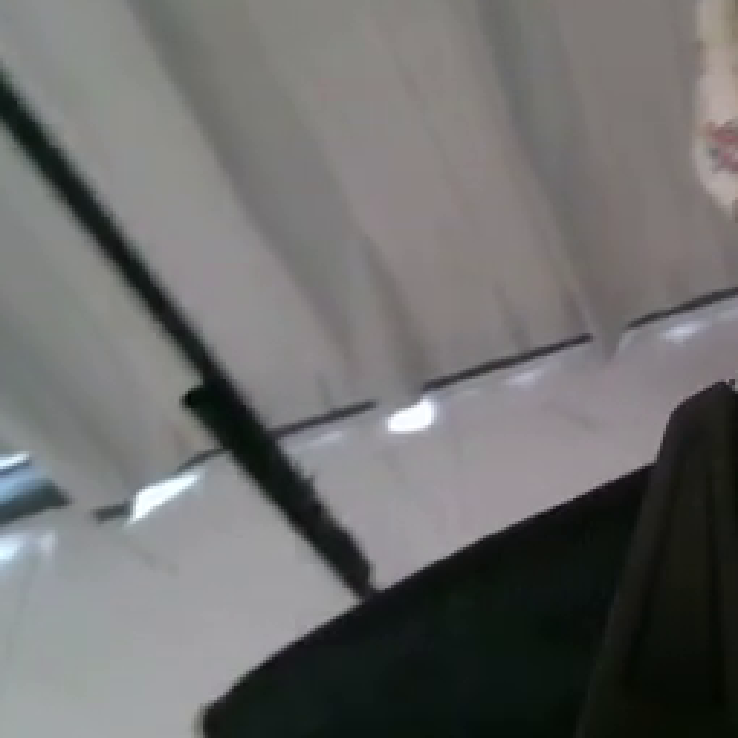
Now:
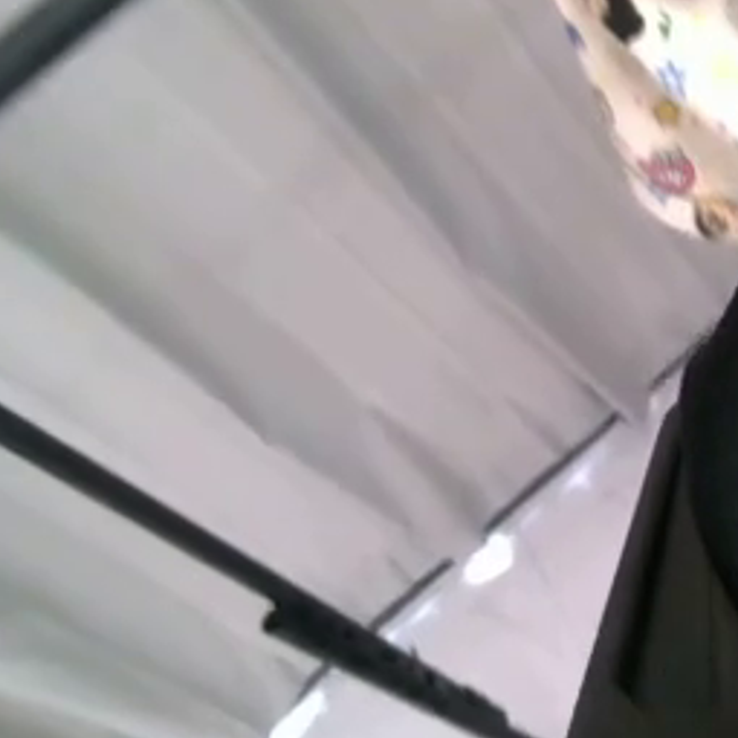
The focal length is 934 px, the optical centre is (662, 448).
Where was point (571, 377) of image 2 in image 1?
[563, 289]
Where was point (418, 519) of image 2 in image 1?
[361, 355]
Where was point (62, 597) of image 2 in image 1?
out of view
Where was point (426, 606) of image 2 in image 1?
[335, 434]
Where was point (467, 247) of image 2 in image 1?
[516, 122]
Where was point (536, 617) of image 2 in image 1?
[433, 491]
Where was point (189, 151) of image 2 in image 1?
out of view
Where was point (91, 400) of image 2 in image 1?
[95, 106]
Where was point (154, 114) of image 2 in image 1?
out of view
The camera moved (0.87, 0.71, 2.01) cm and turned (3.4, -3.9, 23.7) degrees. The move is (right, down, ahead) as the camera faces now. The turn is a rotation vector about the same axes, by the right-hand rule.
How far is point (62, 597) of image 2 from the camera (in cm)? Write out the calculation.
Match in image 1: out of view, so can't triangulate
Depth: about 141.1 cm
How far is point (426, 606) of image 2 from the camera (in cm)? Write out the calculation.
Match in image 1: (335, 434)
Lens distortion: small
Corrected for the turn = (335, 434) rotated by (-3.4, 3.9, -23.7) degrees = (434, 605)
Shift in x = 434 - 426 = 8 px, too small to triangulate
Depth: about 170.4 cm
